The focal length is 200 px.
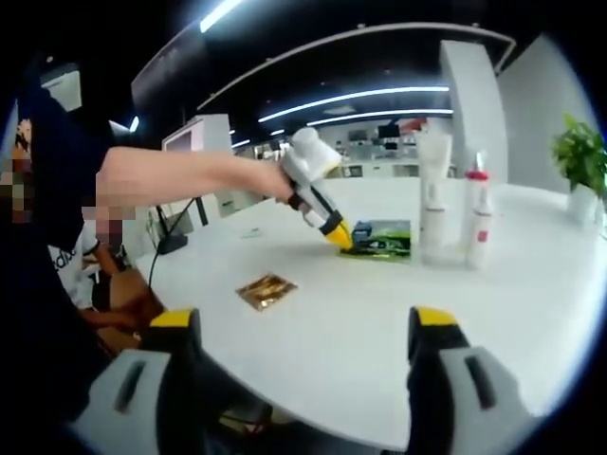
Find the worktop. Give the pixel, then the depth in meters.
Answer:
(380, 323), 0.170 meters

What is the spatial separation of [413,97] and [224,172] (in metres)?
5.155

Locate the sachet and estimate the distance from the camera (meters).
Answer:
[382,238], 0.337 meters

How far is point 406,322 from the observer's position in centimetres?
16.2

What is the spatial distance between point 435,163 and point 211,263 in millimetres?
422

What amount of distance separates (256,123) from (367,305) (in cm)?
553.6

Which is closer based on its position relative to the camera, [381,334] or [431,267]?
[381,334]

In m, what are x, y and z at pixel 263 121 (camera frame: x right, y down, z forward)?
(-1.063, -2.764, 4.746)

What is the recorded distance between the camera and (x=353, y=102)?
13.347 feet

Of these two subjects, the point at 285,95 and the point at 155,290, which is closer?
the point at 155,290

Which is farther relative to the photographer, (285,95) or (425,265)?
(285,95)

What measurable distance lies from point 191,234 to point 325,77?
3958 mm

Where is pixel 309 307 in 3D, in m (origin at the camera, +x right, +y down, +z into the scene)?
(0.008, 0.095, 0.213)

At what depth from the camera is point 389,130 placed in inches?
160.73

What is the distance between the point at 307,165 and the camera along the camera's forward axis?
272 mm

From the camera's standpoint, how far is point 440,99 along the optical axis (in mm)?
3194

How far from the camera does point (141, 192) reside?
205 millimetres

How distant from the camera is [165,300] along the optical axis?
0.244 metres

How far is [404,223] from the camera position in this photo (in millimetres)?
382
